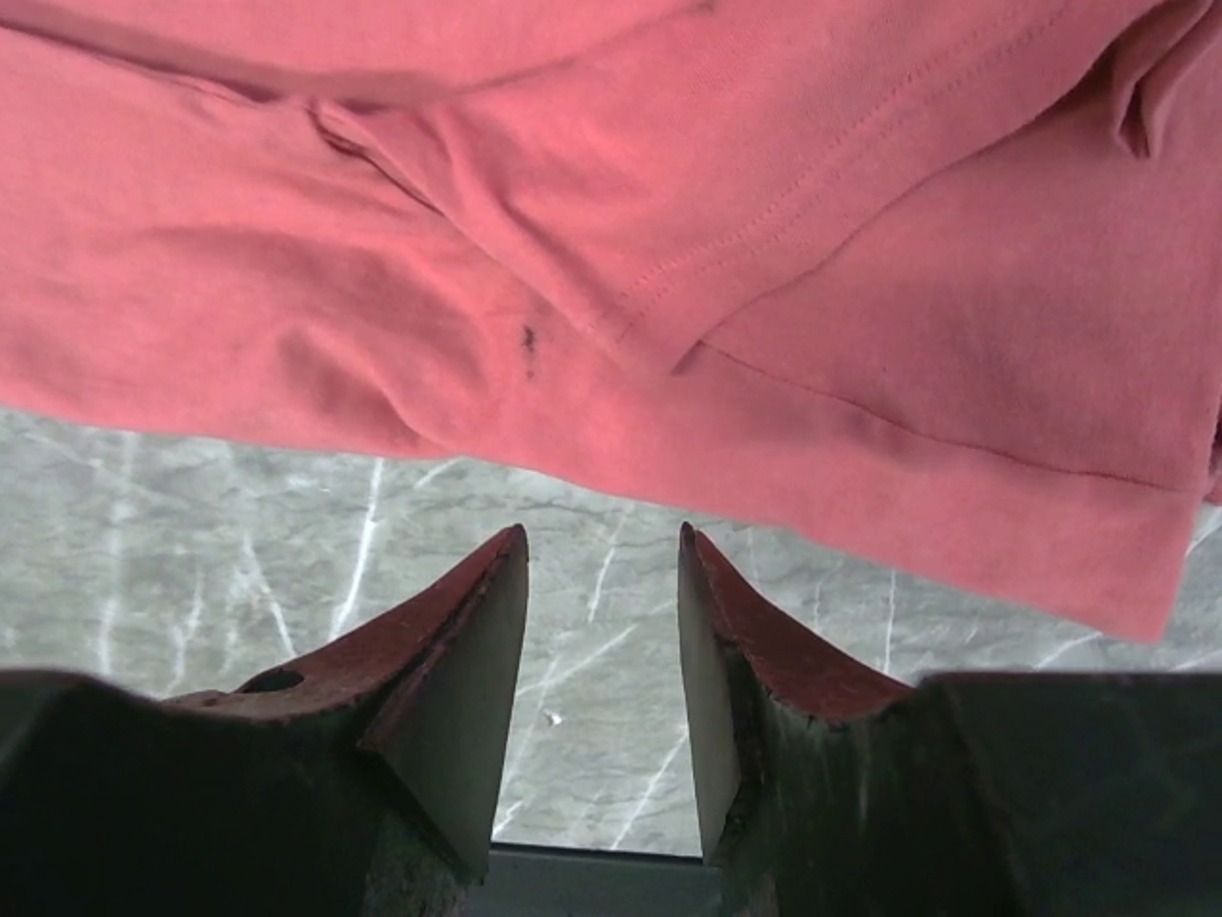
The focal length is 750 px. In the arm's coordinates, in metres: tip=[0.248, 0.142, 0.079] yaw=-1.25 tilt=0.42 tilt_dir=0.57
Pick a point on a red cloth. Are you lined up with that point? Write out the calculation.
Red cloth: pixel (854, 276)
Where the gripper would land: (631, 430)
Error right in the image ≈ 0.054 m
Error up in the image ≈ 0.039 m
Image right, in the arm's axes = (cos(yaw), sin(yaw)) = (cos(-1.25), sin(-1.25)) = (0.315, -0.949)
Image up, in the arm's axes = (-sin(yaw), cos(yaw)) = (0.949, 0.315)
Move = error right × image right + error up × image up = 0.054 × (0.315, -0.949) + 0.039 × (0.949, 0.315) = (0.054, -0.039) m
New position = tip + move = (0.248, 0.142) + (0.054, -0.039) = (0.302, 0.103) m
Distance to move = √(0.054² + (-0.039)²) = 0.067 m
Lined up (within 0.02 m)? 0.067 ≥ 0.02, so no
